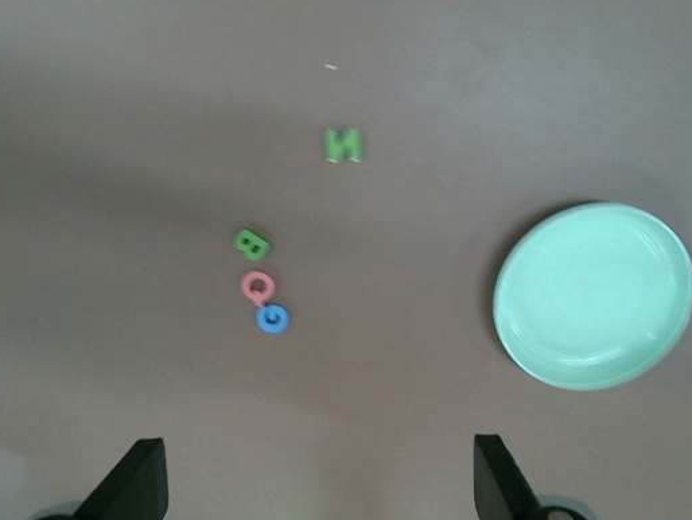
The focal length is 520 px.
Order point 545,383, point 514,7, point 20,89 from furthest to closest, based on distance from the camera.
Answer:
point 545,383, point 20,89, point 514,7

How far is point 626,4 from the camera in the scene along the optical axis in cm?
45.3

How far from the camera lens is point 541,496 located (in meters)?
0.616

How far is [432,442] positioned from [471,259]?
22.3 centimetres

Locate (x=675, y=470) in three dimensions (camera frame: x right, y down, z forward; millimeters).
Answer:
(386, 247, 600)

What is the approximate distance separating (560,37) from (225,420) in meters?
0.527

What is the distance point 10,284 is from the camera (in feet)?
1.822

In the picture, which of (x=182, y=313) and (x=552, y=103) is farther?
(x=182, y=313)

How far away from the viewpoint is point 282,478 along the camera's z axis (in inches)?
24.41

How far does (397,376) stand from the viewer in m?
0.575

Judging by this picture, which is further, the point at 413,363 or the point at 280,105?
the point at 413,363

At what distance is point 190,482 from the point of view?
24.65 inches

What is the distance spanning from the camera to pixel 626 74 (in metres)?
0.471

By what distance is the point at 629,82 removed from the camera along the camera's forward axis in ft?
1.552

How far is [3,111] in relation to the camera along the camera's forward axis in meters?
0.500

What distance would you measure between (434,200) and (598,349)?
0.243 metres

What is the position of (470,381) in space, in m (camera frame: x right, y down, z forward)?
(0.137, 0.134, 0.573)

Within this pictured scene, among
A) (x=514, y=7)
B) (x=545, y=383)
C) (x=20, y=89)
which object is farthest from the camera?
(x=545, y=383)

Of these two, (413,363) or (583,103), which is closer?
(583,103)

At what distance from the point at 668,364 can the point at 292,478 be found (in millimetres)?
444

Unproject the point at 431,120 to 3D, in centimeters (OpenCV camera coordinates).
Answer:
(8.1, -13.2, 49.0)

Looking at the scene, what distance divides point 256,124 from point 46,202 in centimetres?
23.0

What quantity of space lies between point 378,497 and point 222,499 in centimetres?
18.9
